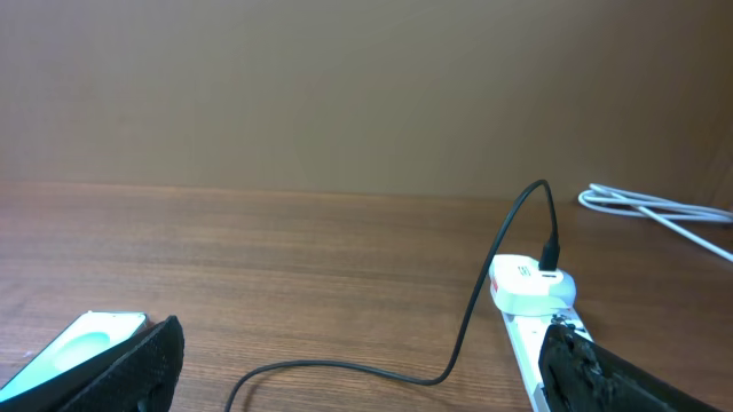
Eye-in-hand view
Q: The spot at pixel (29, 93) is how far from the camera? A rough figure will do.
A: 607 millimetres
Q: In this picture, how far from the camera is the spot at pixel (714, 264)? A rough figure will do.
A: 456 millimetres
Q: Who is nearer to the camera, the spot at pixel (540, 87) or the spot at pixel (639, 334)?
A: the spot at pixel (639, 334)
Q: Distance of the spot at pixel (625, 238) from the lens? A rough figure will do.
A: 512 millimetres
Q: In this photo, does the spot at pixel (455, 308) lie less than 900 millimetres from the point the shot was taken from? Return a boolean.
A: true
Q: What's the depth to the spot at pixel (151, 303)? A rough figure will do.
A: 384 millimetres
